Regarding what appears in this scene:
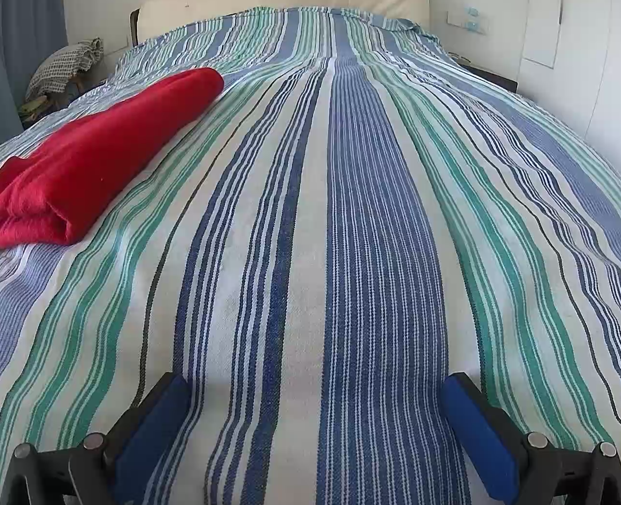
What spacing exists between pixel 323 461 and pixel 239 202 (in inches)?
4.86

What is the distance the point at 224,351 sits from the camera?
9.7 centimetres

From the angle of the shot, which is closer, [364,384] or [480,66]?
[364,384]

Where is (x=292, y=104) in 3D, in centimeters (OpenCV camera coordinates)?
(-1.7, -14.2, 26.1)

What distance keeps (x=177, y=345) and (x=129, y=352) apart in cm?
2.1

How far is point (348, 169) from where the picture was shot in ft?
0.557

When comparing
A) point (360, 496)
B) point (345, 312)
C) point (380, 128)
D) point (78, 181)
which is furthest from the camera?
point (380, 128)

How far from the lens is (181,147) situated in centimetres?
21.3

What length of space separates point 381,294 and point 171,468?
3.85 inches

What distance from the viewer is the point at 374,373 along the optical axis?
92 millimetres

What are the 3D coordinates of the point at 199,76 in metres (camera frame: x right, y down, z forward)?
(-0.118, -0.195, 0.269)

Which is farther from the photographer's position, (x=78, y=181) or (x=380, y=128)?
(x=380, y=128)

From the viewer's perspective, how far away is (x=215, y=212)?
0.145 metres

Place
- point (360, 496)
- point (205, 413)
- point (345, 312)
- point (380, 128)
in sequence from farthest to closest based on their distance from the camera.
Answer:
point (380, 128)
point (345, 312)
point (205, 413)
point (360, 496)

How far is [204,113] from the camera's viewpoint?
0.273 m

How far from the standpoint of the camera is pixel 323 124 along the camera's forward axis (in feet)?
0.718

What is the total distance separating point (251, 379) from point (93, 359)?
6.6 centimetres

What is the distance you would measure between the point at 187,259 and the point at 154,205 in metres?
0.060

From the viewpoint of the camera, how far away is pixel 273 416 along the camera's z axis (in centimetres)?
8.3

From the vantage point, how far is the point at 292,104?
0.864 feet

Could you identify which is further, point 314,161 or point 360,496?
point 314,161

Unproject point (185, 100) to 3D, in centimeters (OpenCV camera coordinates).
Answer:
(-11.6, -14.7, 23.9)

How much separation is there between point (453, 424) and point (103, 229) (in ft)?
0.641
